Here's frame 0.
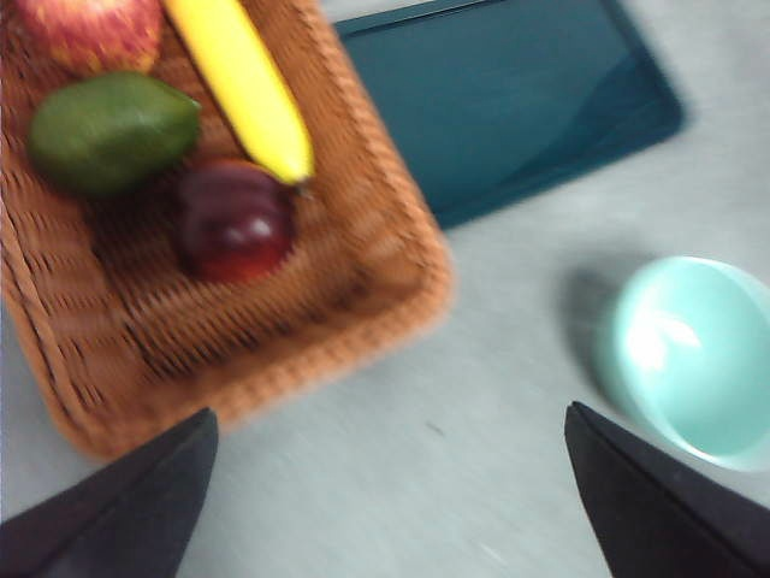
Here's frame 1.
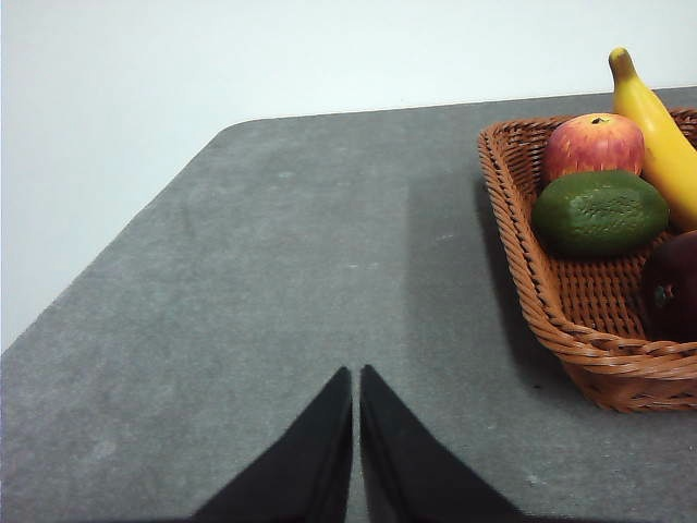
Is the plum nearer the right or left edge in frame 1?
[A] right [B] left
[A] right

